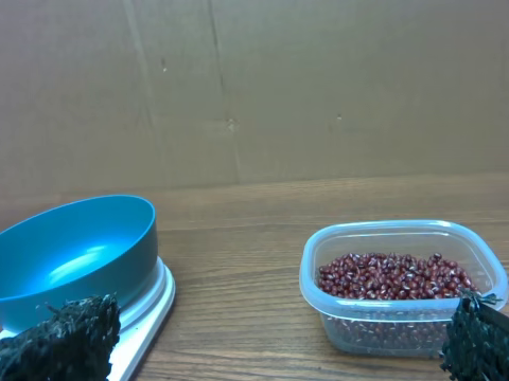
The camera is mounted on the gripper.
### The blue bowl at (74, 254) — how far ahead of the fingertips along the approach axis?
24.9 centimetres

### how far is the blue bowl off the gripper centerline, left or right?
Left: 24.4 centimetres

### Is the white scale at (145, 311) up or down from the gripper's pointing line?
Down

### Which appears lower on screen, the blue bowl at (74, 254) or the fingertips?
The fingertips

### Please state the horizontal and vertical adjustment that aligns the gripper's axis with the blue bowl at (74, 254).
Left: 24.4 centimetres; down: 15.8 centimetres

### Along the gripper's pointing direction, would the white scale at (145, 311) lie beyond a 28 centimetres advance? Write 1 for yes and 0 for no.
0

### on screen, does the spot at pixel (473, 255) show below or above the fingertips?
Above

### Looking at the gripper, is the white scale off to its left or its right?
Left

